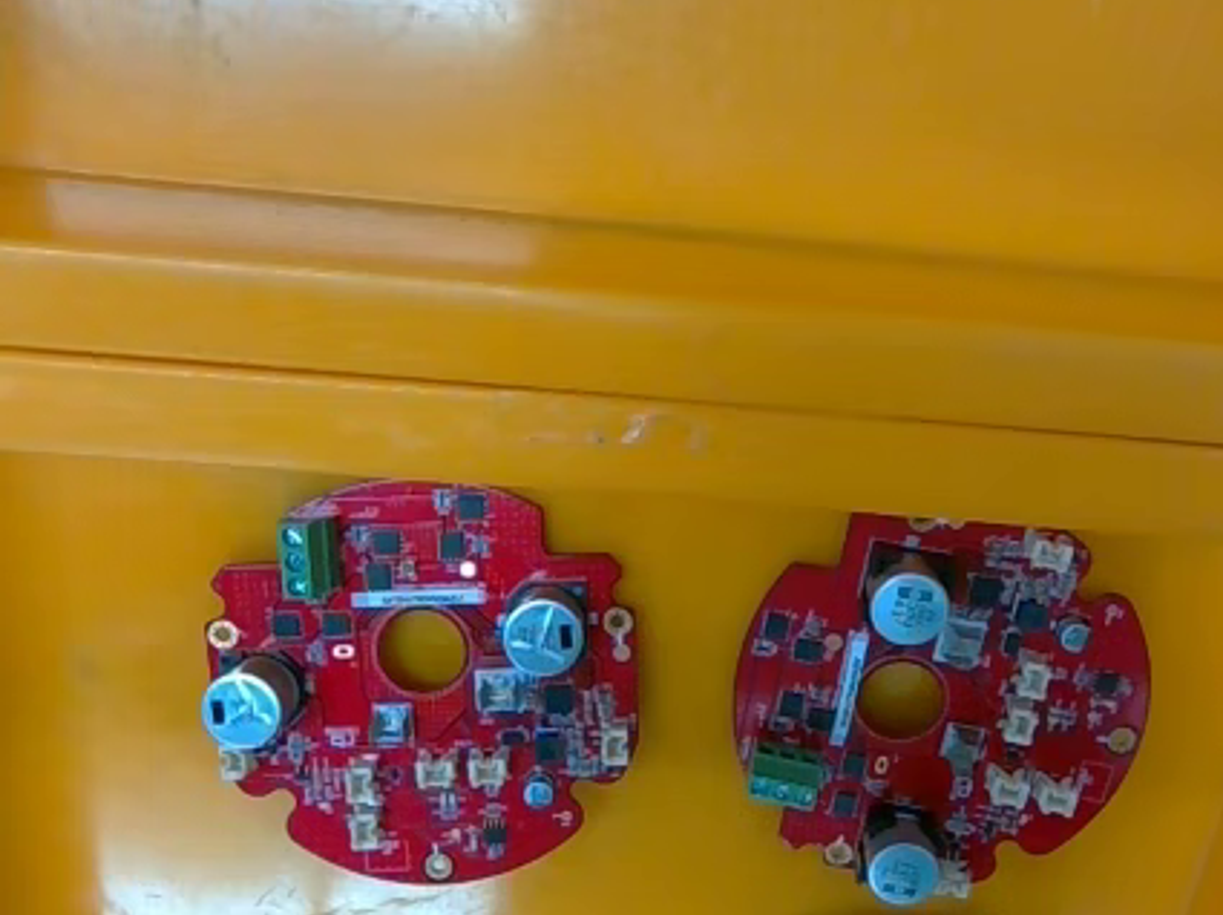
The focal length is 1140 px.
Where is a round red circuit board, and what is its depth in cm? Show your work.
Position in the image: (490, 769)
Edges: (215, 676), (638, 691)
Span in pixels = sqrt((638 - 215)^2 + (691 - 676)^2) = 423 px
Real span ≈ 8.8 cm
Distance = focal length * real span / span in pixels = 1140 * 8.8 / 423 = 23.7 cm
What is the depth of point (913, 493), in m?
0.176
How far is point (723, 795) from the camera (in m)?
0.270
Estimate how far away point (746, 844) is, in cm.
27.5
